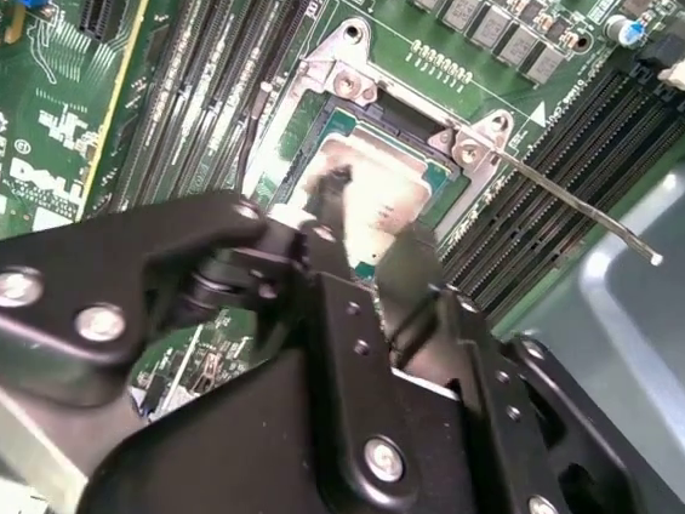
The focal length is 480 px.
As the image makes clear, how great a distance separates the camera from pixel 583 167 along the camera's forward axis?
6.56 inches

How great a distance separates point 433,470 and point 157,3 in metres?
0.121

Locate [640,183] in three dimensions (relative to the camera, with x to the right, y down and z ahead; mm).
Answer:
(106, -26, 171)

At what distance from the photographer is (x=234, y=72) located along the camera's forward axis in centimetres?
14.8

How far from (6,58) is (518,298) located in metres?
0.201

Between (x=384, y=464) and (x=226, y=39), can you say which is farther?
(x=226, y=39)

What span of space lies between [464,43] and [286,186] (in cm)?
7.3

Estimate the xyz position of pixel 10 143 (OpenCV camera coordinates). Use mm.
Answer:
(-115, -39, 162)

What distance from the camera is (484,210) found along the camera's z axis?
6.97 inches

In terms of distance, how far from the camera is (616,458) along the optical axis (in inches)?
3.74

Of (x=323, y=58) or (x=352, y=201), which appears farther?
(x=352, y=201)

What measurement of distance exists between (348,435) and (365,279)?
124 mm

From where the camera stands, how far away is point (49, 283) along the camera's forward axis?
6.7 centimetres

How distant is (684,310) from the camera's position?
14.9 centimetres

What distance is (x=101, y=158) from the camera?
0.434ft

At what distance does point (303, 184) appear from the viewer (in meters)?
0.165

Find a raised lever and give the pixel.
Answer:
(578, 209)

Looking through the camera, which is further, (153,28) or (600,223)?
(600,223)
